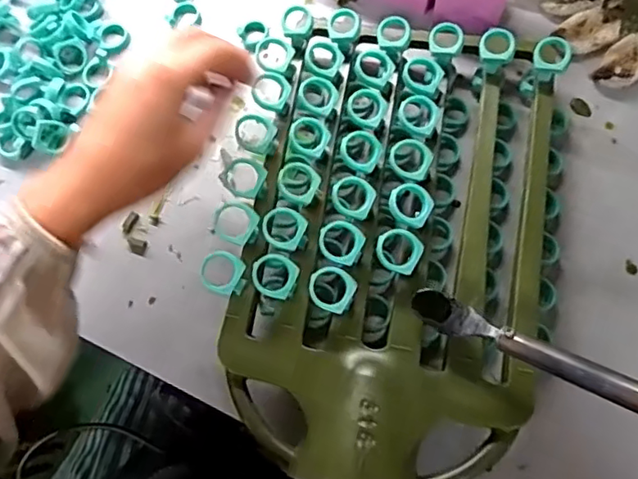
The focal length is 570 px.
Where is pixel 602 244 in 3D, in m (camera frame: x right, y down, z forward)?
(0.210, 0.003, 0.428)

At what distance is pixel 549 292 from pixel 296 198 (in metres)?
0.192

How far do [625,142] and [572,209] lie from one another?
0.229 ft

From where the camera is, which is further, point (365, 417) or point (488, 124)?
point (488, 124)

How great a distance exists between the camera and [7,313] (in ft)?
0.932

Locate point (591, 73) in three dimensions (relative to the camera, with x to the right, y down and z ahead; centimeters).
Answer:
(22.1, -13.5, 45.5)

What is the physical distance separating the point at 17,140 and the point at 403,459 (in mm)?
383

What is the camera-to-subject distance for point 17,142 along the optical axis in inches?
18.17

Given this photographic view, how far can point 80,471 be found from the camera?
21.38 inches

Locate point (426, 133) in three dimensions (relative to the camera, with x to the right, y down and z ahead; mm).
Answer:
(75, -74, 394)

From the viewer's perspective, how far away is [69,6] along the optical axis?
0.493 m

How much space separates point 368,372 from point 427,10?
1.020 ft

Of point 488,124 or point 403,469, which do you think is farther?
point 488,124

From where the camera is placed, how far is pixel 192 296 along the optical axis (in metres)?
0.437

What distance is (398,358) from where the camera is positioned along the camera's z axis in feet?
1.184

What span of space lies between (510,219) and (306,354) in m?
0.183

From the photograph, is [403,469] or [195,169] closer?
[403,469]

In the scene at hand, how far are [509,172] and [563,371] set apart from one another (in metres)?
0.182

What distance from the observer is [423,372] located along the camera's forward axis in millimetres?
357

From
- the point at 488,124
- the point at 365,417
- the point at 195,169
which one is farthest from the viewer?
the point at 195,169

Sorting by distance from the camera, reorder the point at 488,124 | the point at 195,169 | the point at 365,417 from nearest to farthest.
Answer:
the point at 365,417, the point at 488,124, the point at 195,169

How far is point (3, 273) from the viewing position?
28.3 centimetres

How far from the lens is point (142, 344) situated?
432mm
